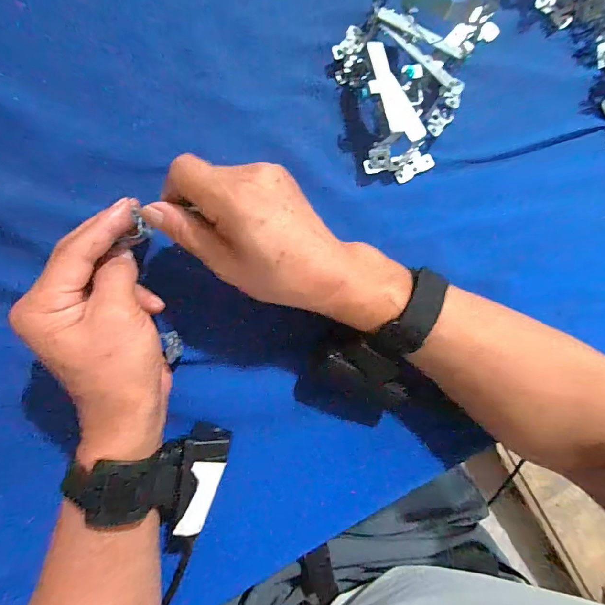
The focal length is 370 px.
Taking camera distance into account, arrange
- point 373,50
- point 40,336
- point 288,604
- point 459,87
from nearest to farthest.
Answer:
point 40,336 → point 373,50 → point 459,87 → point 288,604

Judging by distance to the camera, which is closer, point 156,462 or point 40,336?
point 40,336

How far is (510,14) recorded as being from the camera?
1.041 feet

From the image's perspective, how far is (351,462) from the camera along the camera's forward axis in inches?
12.10

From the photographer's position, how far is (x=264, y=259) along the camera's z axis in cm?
21.7

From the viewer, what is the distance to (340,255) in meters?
0.243

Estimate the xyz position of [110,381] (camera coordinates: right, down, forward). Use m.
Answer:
(-0.109, 0.045, 0.212)

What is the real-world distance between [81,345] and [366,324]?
6.61 inches

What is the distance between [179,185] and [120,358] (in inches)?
4.14

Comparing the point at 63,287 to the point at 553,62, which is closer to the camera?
the point at 63,287

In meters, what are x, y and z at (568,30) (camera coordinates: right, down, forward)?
(0.229, -0.234, 0.318)

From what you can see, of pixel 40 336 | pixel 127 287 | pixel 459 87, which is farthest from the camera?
pixel 459 87

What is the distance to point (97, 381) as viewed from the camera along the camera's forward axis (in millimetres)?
210

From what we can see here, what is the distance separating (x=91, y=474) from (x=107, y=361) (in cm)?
6.9

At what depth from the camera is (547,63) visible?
325 millimetres

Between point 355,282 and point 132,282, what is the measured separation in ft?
0.467

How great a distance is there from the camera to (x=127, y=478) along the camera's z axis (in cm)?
22.9

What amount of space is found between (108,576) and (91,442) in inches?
3.38

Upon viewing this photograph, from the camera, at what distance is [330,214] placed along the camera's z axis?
12.47 inches

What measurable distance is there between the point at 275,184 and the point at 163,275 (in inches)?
4.79

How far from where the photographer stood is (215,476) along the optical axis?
252 millimetres

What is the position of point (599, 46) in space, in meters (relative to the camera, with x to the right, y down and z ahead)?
(0.263, -0.227, 0.327)

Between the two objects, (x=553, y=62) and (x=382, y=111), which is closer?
(x=382, y=111)
